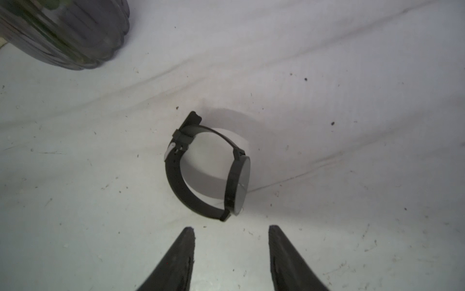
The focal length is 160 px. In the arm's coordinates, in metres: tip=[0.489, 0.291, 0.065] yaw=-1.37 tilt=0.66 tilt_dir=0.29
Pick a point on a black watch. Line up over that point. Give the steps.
Black watch: pixel (239, 181)
Spot straight below the gripper: (233, 216)
Offset right in the picture: about 0.006 m
Offset up in the picture: about 0.027 m
Picture right, in the arm's axes = (cos(yaw), sin(yaw)) = (cos(-1.37), sin(-1.37)) = (0.199, -0.980)
Picture up, in the arm's axes = (-sin(yaw), cos(yaw)) = (0.980, 0.199)
Move = offset right * picture right + offset up * picture up = 0.006 * (0.199, -0.980) + 0.027 * (0.980, 0.199) = (0.028, -0.001) m
Goal = tip + move = (0.489, 0.291) + (0.028, -0.001) = (0.517, 0.290) m
Distance to move = sqrt(0.028^2 + (-0.001)^2) = 0.028 m
Lined up before moving (within 0.02 m)? 0.028 >= 0.02, so no
